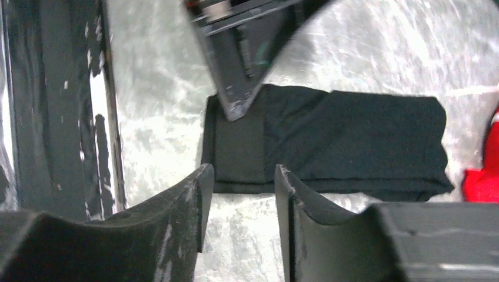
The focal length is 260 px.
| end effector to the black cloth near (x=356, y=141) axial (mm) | 68 |
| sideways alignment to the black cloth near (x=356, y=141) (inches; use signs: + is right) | +4 |
